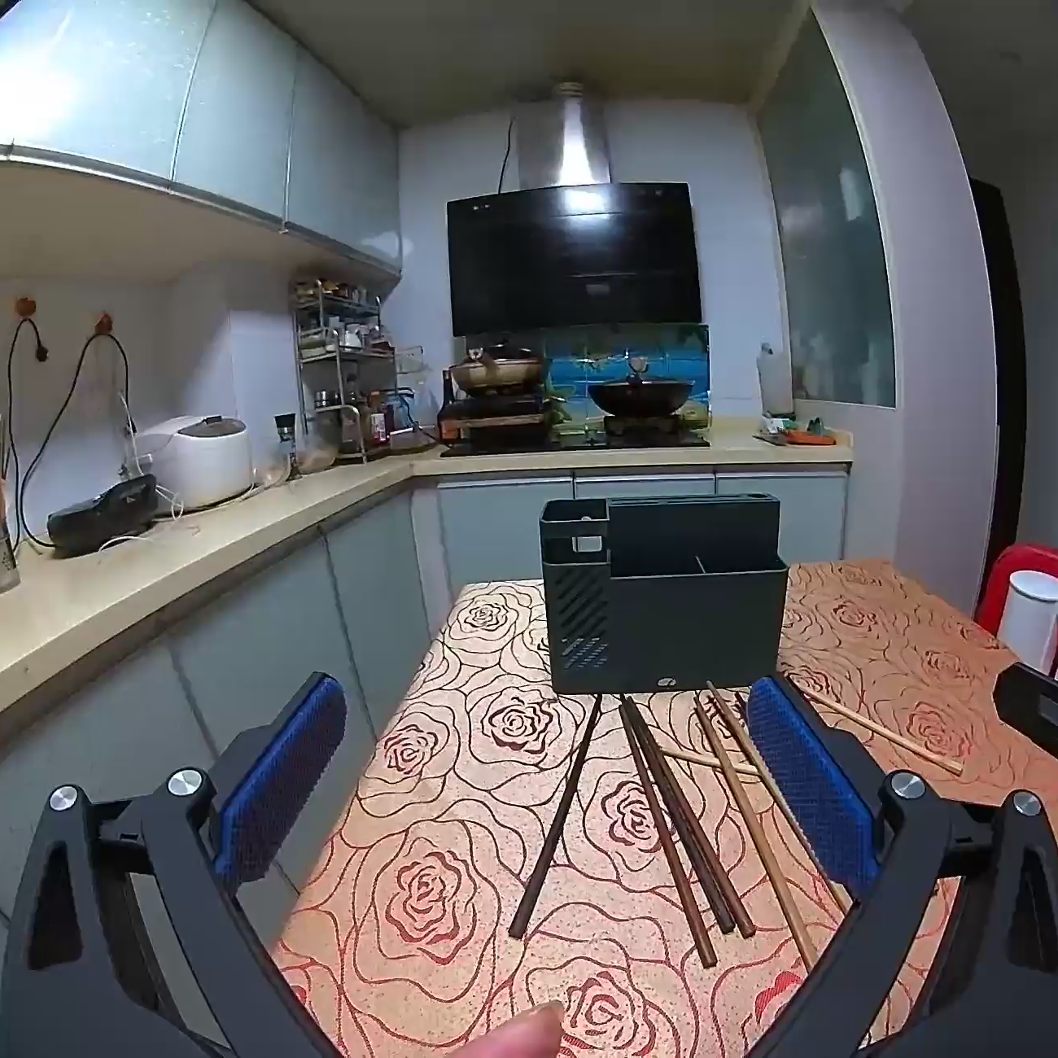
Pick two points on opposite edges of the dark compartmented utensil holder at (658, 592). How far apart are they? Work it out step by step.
Physical span: about 16.9 cm
Opposite edges: (662, 500), (666, 689)
Span in the image = sqrt((666 - 662)^2 + (689 - 500)^2) = 189 px
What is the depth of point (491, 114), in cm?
141.7
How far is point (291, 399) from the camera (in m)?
1.343
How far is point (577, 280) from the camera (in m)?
1.513
